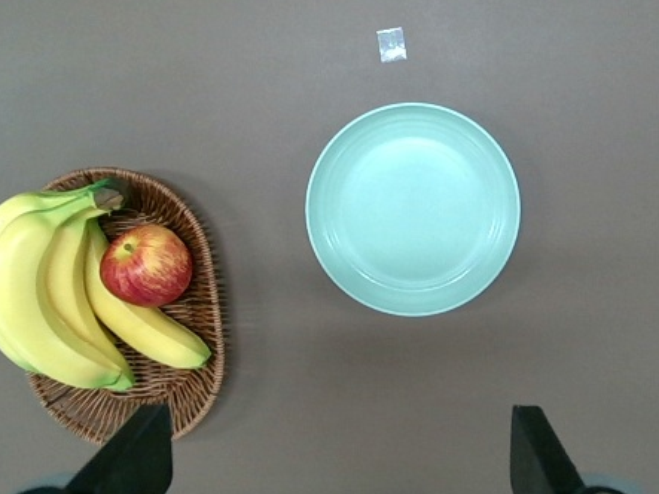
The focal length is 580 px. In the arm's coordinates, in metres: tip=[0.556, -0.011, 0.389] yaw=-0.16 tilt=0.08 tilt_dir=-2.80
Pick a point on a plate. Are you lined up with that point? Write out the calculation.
Plate: pixel (412, 197)
Going straight down, the gripper lands at: (399, 212)
Error right in the image ≈ 0.013 m
Error up in the image ≈ 0.014 m
Image right, in the arm's axes = (cos(yaw), sin(yaw)) = (cos(-0.16), sin(-0.16)) = (0.987, -0.159)
Image up, in the arm's axes = (-sin(yaw), cos(yaw)) = (0.159, 0.987)
Move = error right * image right + error up * image up = 0.013 * (0.987, -0.159) + 0.014 * (0.159, 0.987) = (0.015, 0.012) m
Target = tip + move = (0.556, -0.011) + (0.015, 0.012) = (0.571, 0.001) m
Distance to move = sqrt(0.015^2 + 0.012^2) = 0.019 m
Lined up (within 0.02 m)? 0.019 < 0.02, so yes
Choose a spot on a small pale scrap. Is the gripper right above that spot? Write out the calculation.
Small pale scrap: pixel (393, 51)
Going straight down, the gripper lands at: (399, 212)
Error right in the image ≈ -0.003 m
Error up in the image ≈ 0.150 m
Image right, in the arm's axes = (cos(yaw), sin(yaw)) = (cos(-0.16), sin(-0.16)) = (0.987, -0.159)
Image up, in the arm's axes = (-sin(yaw), cos(yaw)) = (0.159, 0.987)
Move = error right * image right + error up * image up = -0.003 * (0.987, -0.159) + 0.150 * (0.159, 0.987) = (0.021, 0.149) m
Target = tip + move = (0.556, -0.011) + (0.021, 0.149) = (0.577, 0.138) m
Distance to move = sqrt(0.021^2 + 0.149^2) = 0.150 m
Lined up (within 0.02 m)? 0.150 >= 0.02, so no
